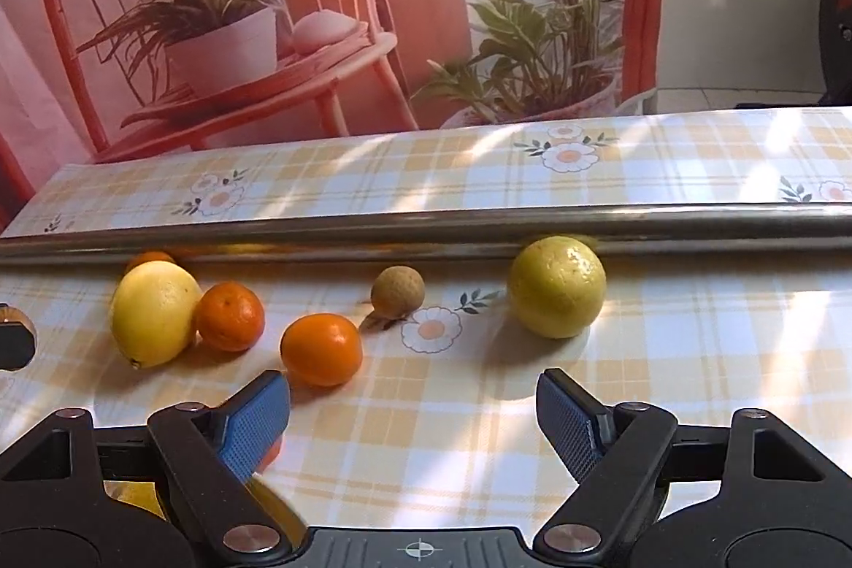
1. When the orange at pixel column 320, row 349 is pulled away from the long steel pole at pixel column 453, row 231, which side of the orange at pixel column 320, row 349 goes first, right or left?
left
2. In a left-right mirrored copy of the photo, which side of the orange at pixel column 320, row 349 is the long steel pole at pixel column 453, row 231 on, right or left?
left
